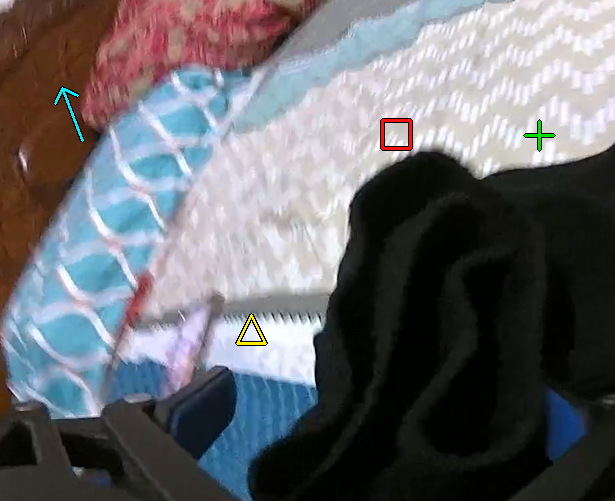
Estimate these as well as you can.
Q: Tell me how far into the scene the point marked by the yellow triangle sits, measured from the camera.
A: About 14.0 inches.
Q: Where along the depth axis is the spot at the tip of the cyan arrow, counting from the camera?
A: About 37.9 inches.
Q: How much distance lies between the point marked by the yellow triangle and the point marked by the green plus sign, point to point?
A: About 9.2 inches.
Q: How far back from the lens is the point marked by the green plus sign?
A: About 9.5 inches.
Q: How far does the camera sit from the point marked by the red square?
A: About 13.3 inches.
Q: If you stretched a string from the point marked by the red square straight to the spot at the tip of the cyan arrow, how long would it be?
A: About 35.9 inches.
